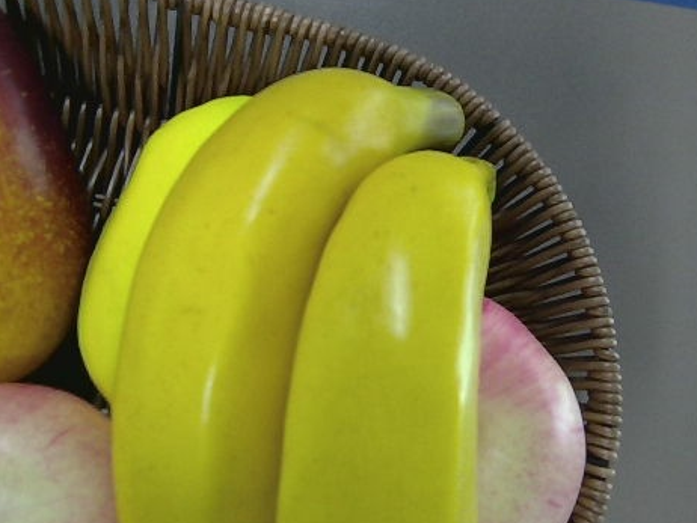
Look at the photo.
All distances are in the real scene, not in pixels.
> How much distance lies between the spot at pixel (486, 241) and the spot at pixel (145, 196), point to point? Use a full sentence.
Going straight from the spot at pixel (486, 241) to the spot at pixel (145, 196) covers 92 mm.
> How much distance lies between the spot at pixel (687, 139) and the spot at pixel (245, 166), point to point? Use a full sentence.
Going straight from the spot at pixel (687, 139) to the spot at pixel (245, 166) covers 199 mm.
> How much distance lies between the spot at pixel (522, 61) and the spot at pixel (524, 88), point to point? Use a full sentence.
Going straight from the spot at pixel (522, 61) to the spot at pixel (524, 88) covers 11 mm.
